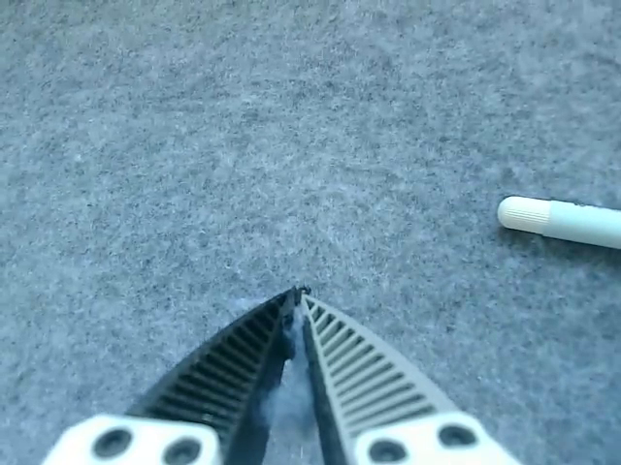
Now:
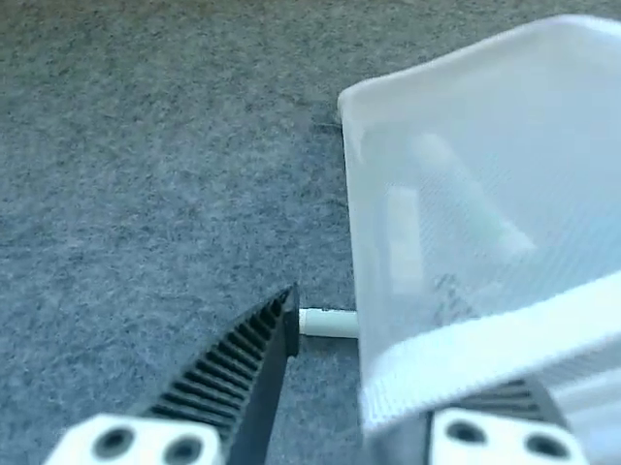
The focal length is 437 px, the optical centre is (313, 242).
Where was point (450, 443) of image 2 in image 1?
on the gripper
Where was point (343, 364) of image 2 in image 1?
[591, 281]
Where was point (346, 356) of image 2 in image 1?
[599, 272]
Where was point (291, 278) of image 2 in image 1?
[521, 159]
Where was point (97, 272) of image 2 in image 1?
[277, 133]
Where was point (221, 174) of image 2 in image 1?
[428, 16]
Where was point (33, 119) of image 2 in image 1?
out of view
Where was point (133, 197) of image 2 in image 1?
[317, 44]
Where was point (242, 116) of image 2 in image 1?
out of view
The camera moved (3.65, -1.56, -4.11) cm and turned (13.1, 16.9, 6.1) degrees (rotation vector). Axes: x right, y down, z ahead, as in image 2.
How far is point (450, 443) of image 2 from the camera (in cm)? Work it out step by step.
In image 1: it moves with the camera, so can't triangulate
Estimated depth ≈ 6.8 cm
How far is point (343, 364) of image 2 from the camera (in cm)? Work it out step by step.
In image 1: (591, 281)
Lens distortion: small
With the camera's turn undone = (591, 281) rotated by (-13.1, -16.9, -6.1) degrees = (448, 353)
Parallax in x = 448 - 343 = 105 px
Pixels from centre = 448 - 313 = 135 px
Depth = (focal length · move right - pixels from centre · move ahead) / parallax = (437 · 3.65 - 135 · (-4.11)) / 105 = (1595.05 - (-554.85)) / 105 = 2149.9 / 105 = 20.5 cm
